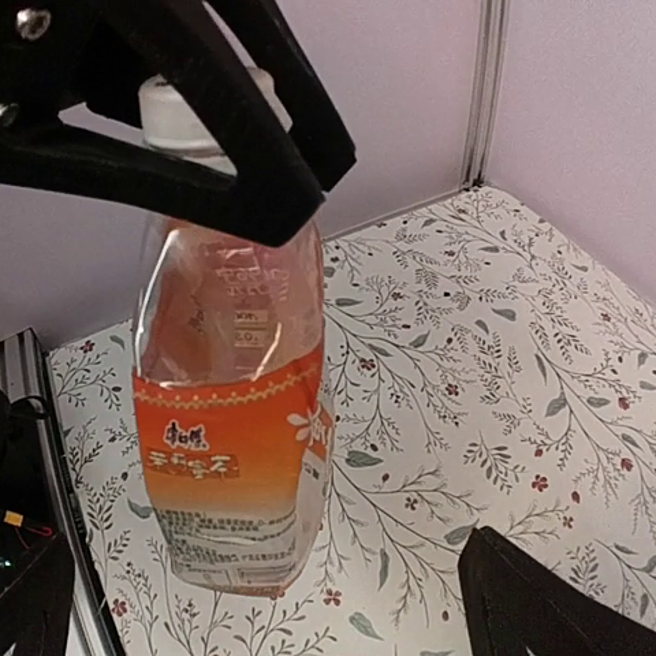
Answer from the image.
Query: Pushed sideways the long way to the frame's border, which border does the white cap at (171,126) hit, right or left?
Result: Right.
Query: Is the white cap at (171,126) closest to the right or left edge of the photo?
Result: Left.
